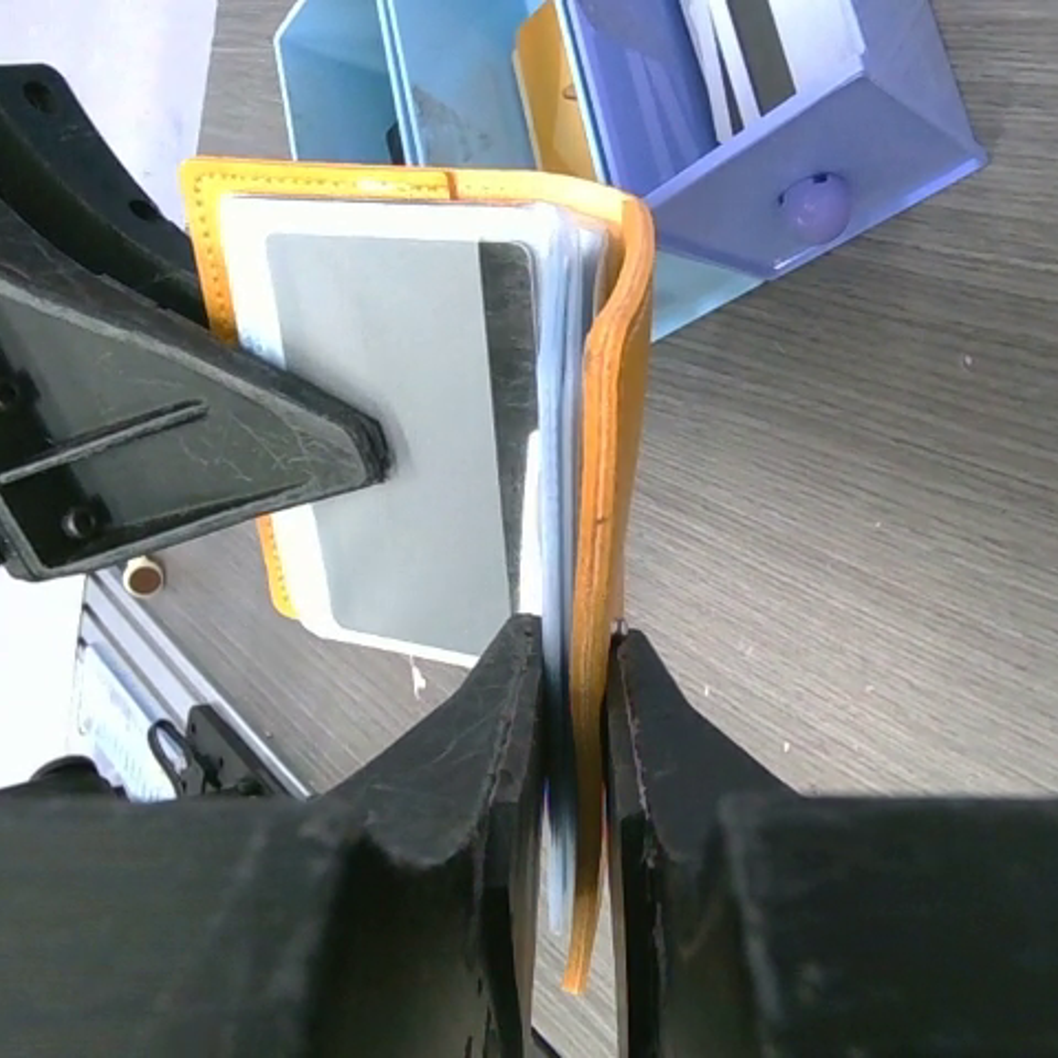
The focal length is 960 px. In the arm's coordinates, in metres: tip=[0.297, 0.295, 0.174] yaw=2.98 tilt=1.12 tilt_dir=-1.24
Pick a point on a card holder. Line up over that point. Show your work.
Card holder: pixel (217, 177)
Going straight down, the gripper lands at: (985, 607)
Offset right in the image ≈ -0.059 m
Offset up in the image ≈ 0.081 m
Image right, in the arm's axes = (cos(yaw), sin(yaw)) = (cos(2.98), sin(2.98)) = (-0.987, 0.161)
Image up, in the arm's axes = (-sin(yaw), cos(yaw)) = (-0.161, -0.987)
Move = offset right × image right + offset up × image up = -0.059 × (-0.987, 0.161) + 0.081 × (-0.161, -0.987) = (0.045, -0.089) m
Goal = tip + move = (0.297, 0.295) + (0.045, -0.089) = (0.342, 0.206) m
Length of the move = √(0.045² + (-0.089)²) = 0.100 m
Lined up already (within 0.02 m)? 0.100 ≥ 0.02, so no
